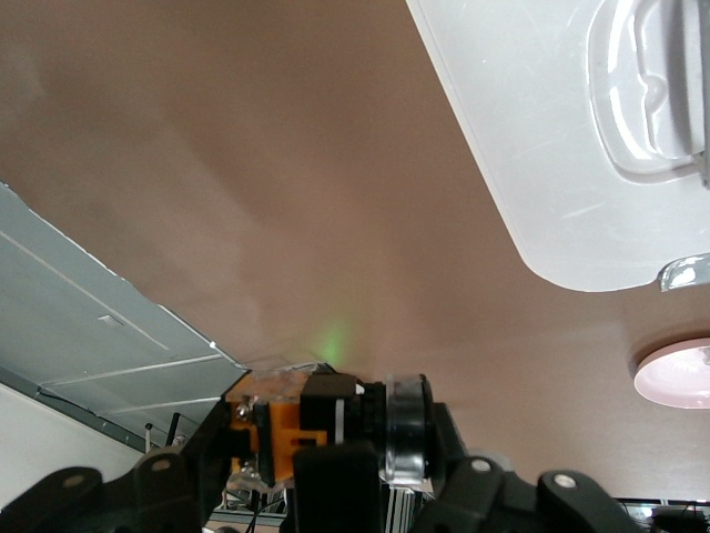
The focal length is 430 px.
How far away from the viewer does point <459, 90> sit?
246 mm
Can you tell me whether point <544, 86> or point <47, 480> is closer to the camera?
Point <47, 480>
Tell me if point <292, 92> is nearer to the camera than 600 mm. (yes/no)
Yes
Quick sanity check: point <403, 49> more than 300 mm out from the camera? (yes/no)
Yes
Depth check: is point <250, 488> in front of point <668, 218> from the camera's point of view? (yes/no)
Yes
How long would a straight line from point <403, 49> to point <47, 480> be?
387 mm
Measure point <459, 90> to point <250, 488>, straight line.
225 mm
